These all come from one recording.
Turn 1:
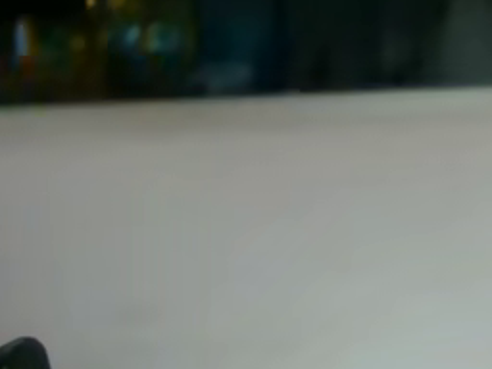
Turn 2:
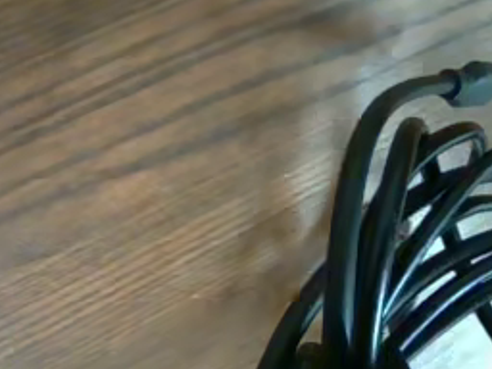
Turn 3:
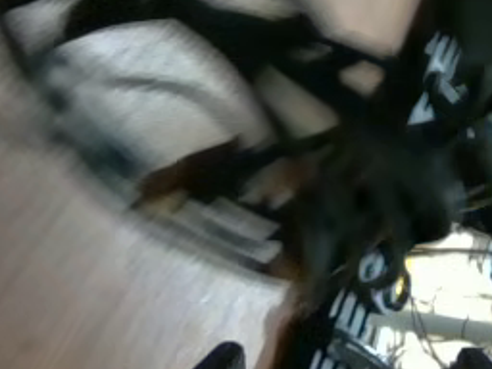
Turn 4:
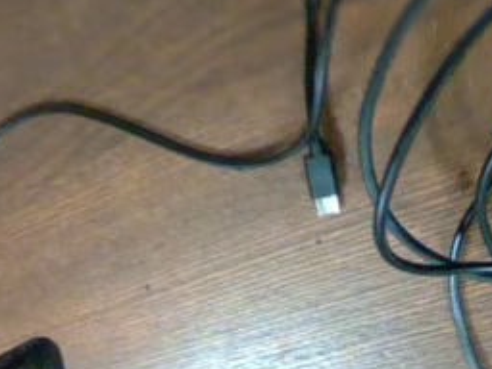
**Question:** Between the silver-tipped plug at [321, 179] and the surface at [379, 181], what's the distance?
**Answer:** ~2.0 cm

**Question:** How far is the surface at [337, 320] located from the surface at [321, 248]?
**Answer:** ~2.9 cm

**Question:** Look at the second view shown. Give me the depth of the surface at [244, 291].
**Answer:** ~18.9 cm

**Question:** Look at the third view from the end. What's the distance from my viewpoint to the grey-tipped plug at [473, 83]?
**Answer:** ~17.8 cm

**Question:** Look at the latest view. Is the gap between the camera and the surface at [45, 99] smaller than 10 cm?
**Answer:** No

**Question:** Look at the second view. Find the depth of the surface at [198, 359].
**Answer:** ~19.2 cm

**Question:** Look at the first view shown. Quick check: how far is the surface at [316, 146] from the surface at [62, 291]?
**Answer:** ~29.5 cm

